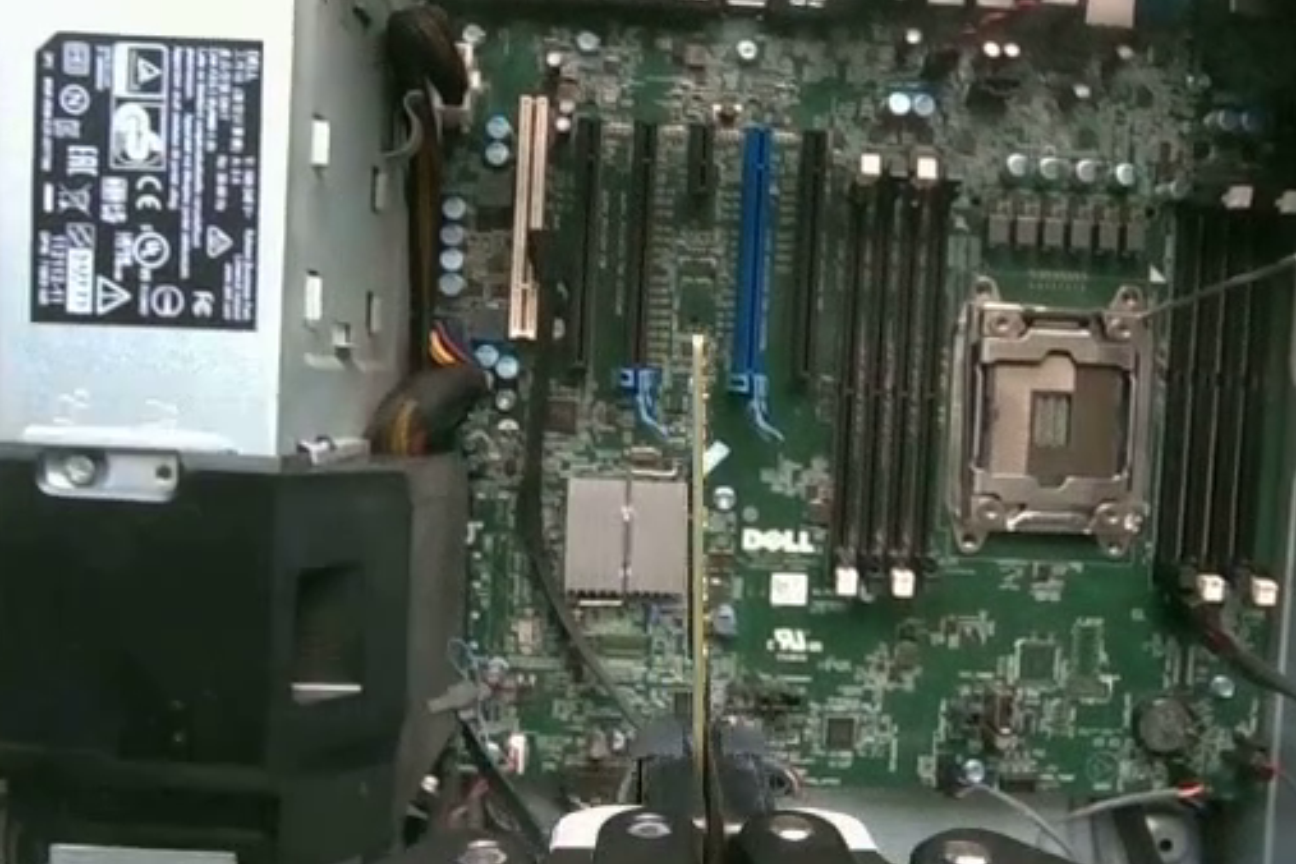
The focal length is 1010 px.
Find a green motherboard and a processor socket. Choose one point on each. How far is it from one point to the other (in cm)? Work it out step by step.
Green motherboard: at (954, 185), depth ≈ 35.6 cm
Processor socket: at (1051, 384), depth ≈ 37.5 cm
Offset across the image ≈ 8.2 cm
Depth offset = 37.5 - 35.6 = 1.9 cm
Distance = √(offset across the image² + depth offset²) = √(8.2² + 1.9²) = 8.4 cm
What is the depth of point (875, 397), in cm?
37.3
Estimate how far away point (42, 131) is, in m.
0.220
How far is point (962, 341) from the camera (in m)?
0.374
